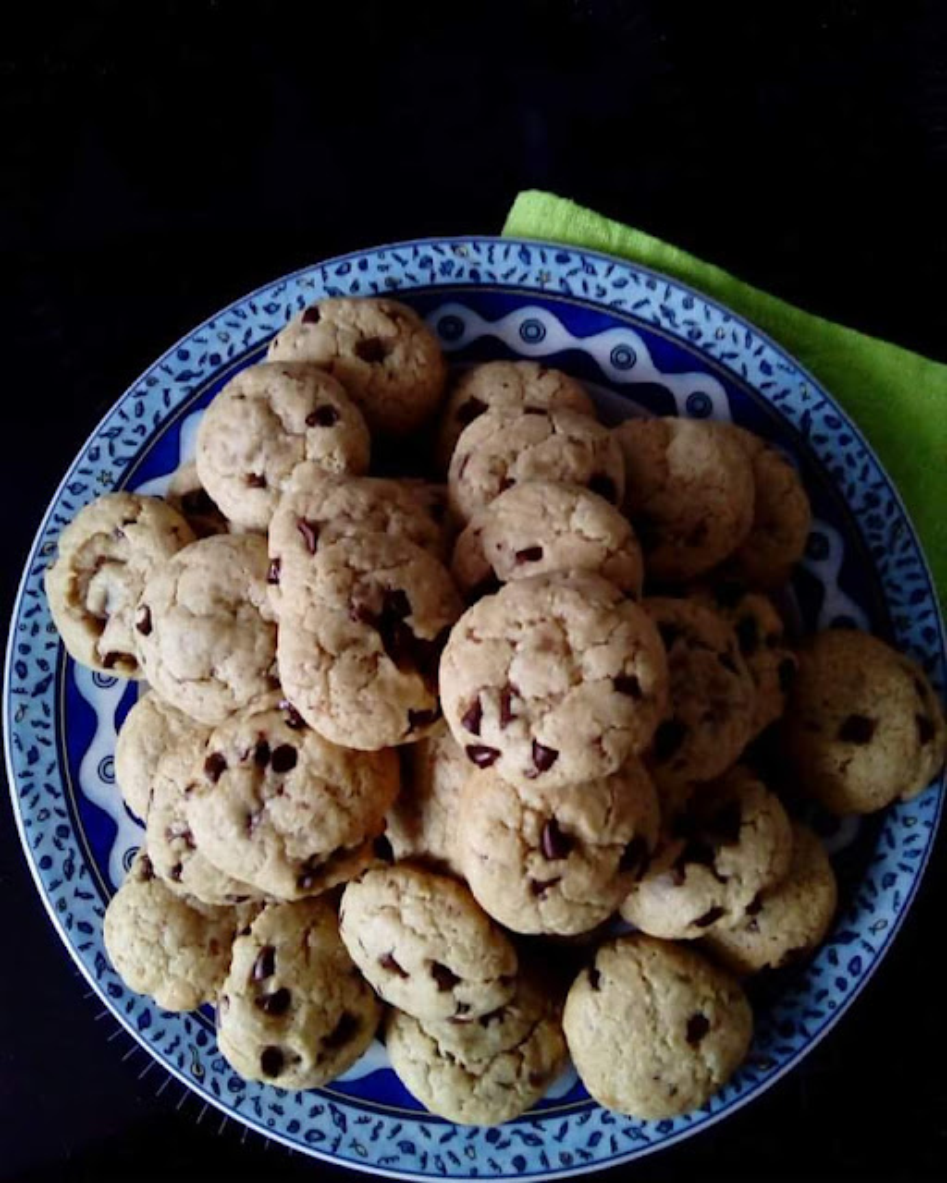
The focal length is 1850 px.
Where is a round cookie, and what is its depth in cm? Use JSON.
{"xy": [553, 679], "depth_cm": 48.2}
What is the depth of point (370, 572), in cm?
50.2
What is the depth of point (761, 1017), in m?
0.579
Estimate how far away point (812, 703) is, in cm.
56.5
